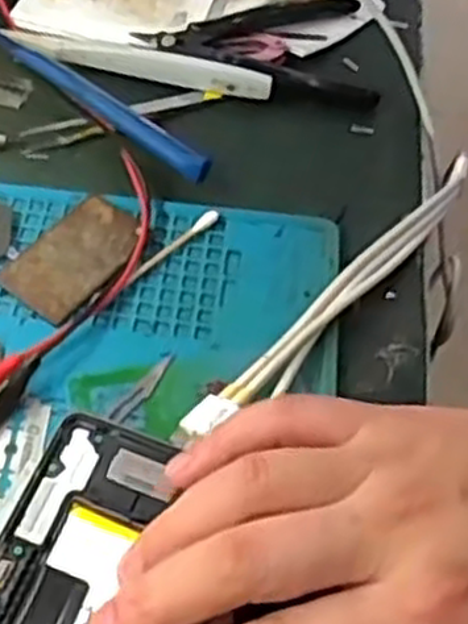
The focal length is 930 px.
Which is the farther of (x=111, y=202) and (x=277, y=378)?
(x=111, y=202)

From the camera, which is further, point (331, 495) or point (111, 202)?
point (111, 202)

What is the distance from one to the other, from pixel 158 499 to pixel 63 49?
0.790 feet

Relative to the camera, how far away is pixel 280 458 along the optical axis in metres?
0.287

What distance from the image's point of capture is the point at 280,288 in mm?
381

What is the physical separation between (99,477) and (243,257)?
0.381 ft

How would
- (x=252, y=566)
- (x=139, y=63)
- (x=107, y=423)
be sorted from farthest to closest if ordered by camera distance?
(x=139, y=63) → (x=107, y=423) → (x=252, y=566)

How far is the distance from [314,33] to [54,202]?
17.5cm

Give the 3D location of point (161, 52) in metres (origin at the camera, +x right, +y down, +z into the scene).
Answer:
(-0.035, -0.128, 0.446)

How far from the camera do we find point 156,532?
290 mm

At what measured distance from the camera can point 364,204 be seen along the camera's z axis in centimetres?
41.5

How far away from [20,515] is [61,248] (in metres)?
0.116

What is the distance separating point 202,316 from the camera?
1.219ft

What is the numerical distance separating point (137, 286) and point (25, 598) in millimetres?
129

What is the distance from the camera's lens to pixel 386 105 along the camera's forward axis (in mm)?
442

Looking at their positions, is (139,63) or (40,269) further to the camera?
(139,63)

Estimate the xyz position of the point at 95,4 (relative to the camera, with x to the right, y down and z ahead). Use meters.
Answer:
(-0.073, -0.164, 0.476)

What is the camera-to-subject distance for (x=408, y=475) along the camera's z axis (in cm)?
28.2

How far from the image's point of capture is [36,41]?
0.452 metres

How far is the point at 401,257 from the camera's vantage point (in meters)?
0.384

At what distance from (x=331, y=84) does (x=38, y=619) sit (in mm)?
274

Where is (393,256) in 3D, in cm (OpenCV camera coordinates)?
(6.3, -2.3, 38.2)

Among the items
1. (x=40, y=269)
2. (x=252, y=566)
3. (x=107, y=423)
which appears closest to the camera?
(x=252, y=566)
